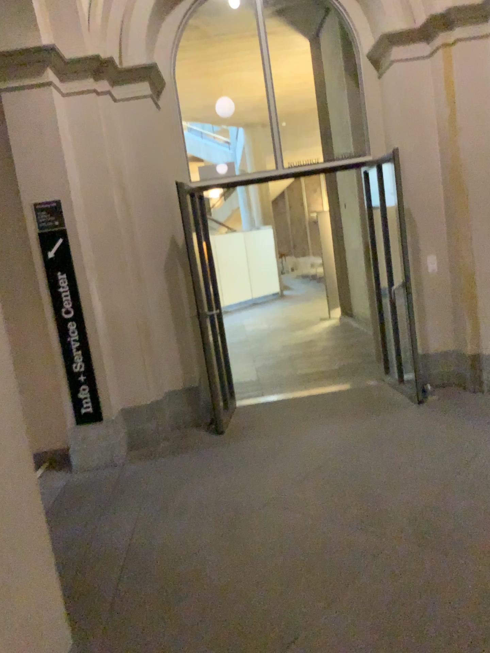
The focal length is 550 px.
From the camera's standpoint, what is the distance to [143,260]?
463 centimetres

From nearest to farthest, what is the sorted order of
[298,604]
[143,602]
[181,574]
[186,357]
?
[298,604], [143,602], [181,574], [186,357]

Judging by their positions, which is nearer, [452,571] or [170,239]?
[452,571]

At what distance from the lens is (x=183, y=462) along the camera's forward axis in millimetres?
4242

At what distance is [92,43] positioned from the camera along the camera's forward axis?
425cm

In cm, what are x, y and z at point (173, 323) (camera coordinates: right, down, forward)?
(-62, 4, 484)

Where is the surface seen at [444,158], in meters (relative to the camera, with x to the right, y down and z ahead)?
(1.71, -1.38, 4.67)

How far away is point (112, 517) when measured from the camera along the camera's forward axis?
346 centimetres

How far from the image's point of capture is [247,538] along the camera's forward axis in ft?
9.79

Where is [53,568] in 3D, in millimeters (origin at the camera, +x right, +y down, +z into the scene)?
(-691, 907, 1988)

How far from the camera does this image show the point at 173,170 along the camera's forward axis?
194 inches

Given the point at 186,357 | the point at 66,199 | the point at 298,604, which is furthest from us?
the point at 186,357

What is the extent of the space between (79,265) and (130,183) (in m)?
0.91

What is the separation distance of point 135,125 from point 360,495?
11.1ft

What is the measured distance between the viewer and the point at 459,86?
452 centimetres

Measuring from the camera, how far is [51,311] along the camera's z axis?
436 cm

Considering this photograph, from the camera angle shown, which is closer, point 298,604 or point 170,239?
point 298,604

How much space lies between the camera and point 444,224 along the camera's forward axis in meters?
4.75

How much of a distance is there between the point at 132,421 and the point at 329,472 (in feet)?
5.80

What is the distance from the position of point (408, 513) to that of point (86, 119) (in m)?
3.55

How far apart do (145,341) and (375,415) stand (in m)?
2.06

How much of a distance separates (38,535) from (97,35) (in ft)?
12.9

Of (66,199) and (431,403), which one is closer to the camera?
(66,199)
